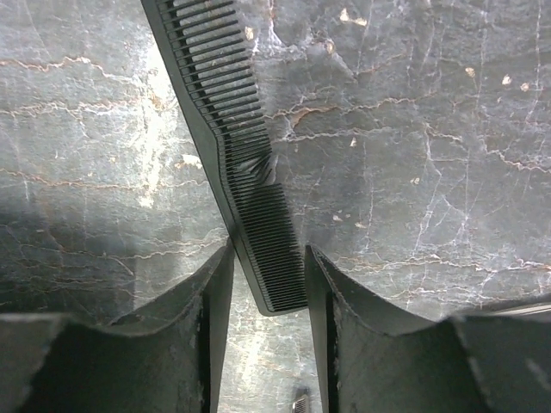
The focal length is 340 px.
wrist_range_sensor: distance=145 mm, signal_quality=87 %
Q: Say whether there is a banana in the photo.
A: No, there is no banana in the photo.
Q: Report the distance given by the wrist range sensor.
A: The wrist range sensor reads a distance of 145 mm.
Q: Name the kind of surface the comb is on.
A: A cracked grey surface
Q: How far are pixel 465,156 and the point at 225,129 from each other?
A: 3.6 inches.
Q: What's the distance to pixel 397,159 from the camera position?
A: 5.1 inches.
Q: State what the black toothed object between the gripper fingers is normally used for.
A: It is normally used for combing and styling hair.
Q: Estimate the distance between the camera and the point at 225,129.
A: 5.0 inches.
